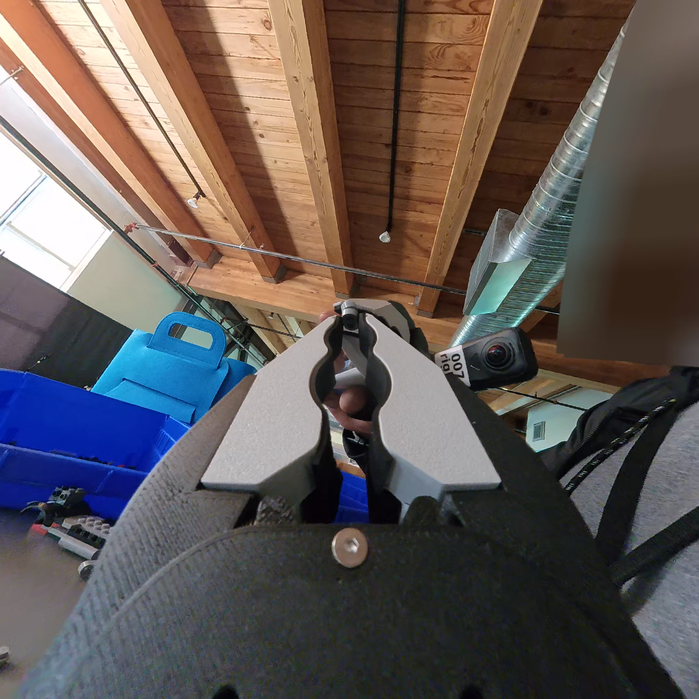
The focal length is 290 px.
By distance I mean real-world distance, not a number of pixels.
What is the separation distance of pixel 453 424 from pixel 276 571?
0.171 feet

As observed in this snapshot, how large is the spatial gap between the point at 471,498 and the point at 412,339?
7.64 inches

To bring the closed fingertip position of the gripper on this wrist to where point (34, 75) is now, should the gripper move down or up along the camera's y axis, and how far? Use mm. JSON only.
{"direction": "up", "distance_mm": 2552}

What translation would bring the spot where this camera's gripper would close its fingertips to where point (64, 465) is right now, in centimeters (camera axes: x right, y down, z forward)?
(-26.1, 12.2, 11.6)

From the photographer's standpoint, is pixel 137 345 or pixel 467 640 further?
pixel 137 345

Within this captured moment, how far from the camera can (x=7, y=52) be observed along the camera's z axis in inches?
101.58

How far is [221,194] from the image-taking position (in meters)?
3.228

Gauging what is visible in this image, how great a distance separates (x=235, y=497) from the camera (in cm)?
6.2

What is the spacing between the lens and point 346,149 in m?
2.648

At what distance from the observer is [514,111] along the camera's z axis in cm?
203.6

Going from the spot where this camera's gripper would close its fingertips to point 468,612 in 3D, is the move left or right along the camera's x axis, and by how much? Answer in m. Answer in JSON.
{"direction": "right", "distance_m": 0.017}

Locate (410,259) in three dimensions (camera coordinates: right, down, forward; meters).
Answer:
(0.770, -1.127, 3.682)

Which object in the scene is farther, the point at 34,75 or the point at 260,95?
the point at 34,75

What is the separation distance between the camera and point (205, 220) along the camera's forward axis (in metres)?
4.274

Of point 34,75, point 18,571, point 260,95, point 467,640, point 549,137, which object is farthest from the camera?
point 34,75

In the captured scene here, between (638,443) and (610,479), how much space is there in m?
0.031

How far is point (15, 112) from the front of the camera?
2804mm

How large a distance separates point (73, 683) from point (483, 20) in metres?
2.676

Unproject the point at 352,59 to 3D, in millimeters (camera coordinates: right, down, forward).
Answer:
(19, -2024, 2047)

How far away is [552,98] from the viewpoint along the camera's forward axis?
191.6cm

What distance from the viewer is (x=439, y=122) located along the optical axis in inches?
87.52

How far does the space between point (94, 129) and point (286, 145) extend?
6.403 feet

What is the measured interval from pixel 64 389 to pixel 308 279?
435.9 centimetres

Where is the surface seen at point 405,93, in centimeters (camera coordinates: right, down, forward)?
(40.5, -186.0, 212.7)

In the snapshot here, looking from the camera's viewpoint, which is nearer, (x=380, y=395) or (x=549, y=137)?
(x=380, y=395)

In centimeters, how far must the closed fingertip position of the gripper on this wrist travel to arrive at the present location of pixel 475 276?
251.8

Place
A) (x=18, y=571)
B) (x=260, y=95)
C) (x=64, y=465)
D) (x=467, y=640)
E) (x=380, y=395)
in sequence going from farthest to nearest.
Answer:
(x=260, y=95) > (x=64, y=465) > (x=18, y=571) > (x=380, y=395) > (x=467, y=640)
